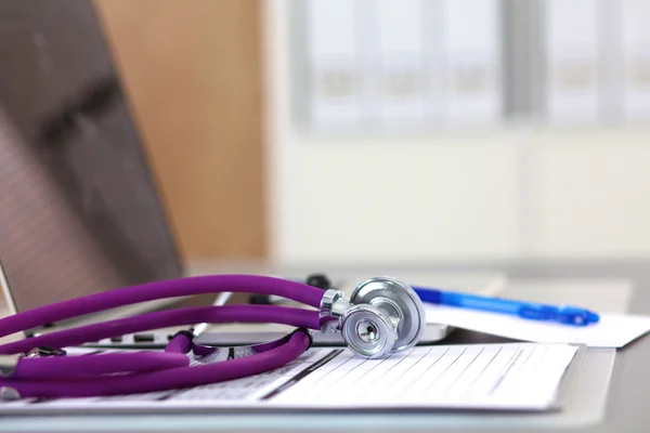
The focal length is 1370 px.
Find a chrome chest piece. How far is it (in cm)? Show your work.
Position in the image: (376, 317)
Edges: (321, 312), (425, 320)
Size in pixels = sqrt((425 - 321)**2 + (320 - 312)**2) = 104 px
Real size ~ 5.8 cm
Depth = focal length * real size / size in pixels = 1370 * 5.8 / 104 = 76.4 cm
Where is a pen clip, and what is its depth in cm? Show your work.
Position in the image: (558, 314)
Edges: (518, 311), (597, 318)
Size in pixels = sqrt((597 - 518)**2 + (318 - 311)**2) = 79 px
Real size ~ 5.0 cm
Depth = focal length * real size / size in pixels = 1370 * 5.0 / 79 = 86.7 cm
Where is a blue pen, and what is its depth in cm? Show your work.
Position in the image: (509, 307)
Edges: (416, 292), (598, 318)
Size in pixels = sqrt((598 - 416)**2 + (318 - 292)**2) = 184 px
Real size ~ 11.9 cm
Depth = focal length * real size / size in pixels = 1370 * 11.9 / 184 = 88.6 cm
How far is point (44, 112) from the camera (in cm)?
102.0
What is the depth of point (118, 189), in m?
1.112
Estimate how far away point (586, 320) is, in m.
0.860
